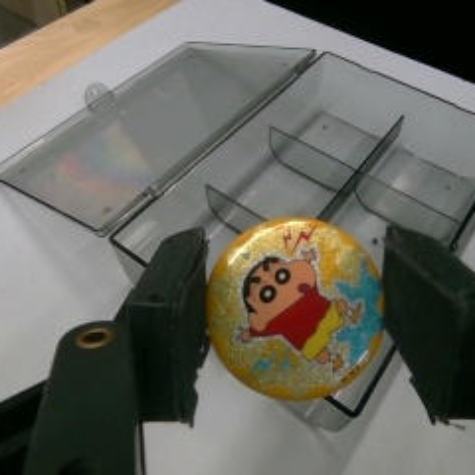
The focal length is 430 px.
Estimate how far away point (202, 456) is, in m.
0.176
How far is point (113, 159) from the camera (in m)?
0.269
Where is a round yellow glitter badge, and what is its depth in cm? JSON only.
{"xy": [293, 284], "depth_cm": 8.9}
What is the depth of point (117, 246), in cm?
18.0
